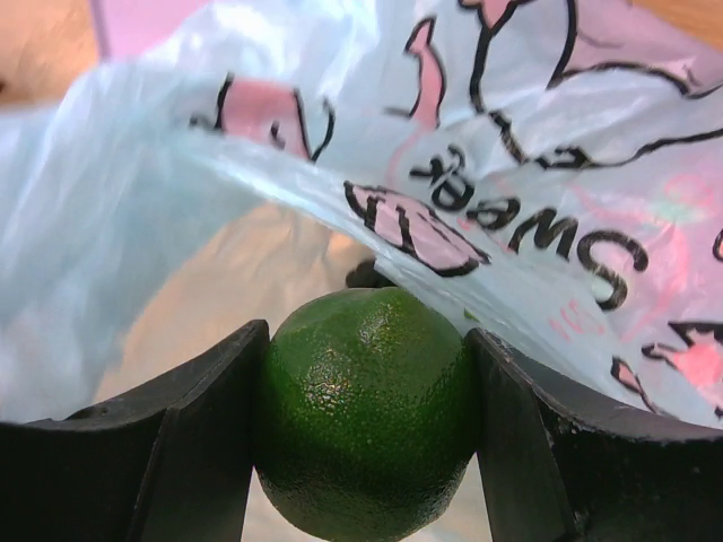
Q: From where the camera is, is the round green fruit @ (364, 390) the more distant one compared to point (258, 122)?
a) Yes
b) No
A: b
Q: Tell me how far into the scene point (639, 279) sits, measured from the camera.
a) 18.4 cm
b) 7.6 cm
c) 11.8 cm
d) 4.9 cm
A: a
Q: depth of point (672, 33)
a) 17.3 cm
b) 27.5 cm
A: a
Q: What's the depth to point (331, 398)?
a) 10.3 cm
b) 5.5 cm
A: a
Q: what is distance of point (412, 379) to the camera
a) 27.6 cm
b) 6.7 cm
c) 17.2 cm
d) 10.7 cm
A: d
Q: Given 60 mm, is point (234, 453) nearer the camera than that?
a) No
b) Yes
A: a
